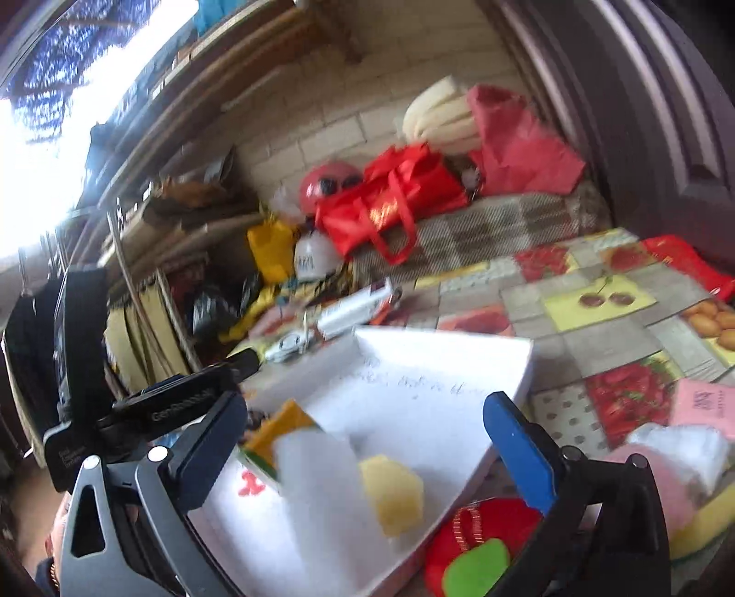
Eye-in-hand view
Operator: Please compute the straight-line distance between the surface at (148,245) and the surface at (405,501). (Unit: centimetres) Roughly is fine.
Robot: About 102 centimeters.
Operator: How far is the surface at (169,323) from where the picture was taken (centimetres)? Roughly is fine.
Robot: Around 94 centimeters.
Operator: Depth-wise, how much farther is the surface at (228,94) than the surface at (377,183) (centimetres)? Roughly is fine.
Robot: The surface at (228,94) sits 17 centimeters further back.
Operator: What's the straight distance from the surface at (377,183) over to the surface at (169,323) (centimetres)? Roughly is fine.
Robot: Somewhere around 94 centimeters.
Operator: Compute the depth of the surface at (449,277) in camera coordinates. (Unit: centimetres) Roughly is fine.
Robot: Depth: 54 centimeters.
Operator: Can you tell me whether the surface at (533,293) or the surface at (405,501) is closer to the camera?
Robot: The surface at (405,501) is closest.
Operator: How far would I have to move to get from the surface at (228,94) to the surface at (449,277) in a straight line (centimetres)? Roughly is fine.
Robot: 121 centimeters
